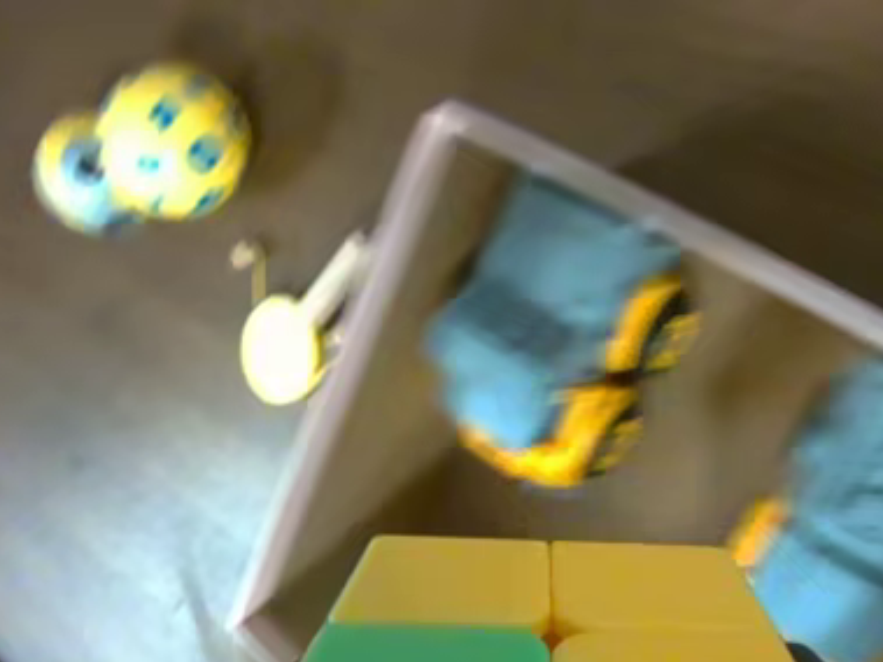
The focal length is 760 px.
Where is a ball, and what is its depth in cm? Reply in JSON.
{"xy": [171, 124], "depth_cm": 33.7}
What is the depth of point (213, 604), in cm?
42.2
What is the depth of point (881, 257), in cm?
24.9
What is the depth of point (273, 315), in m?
0.369
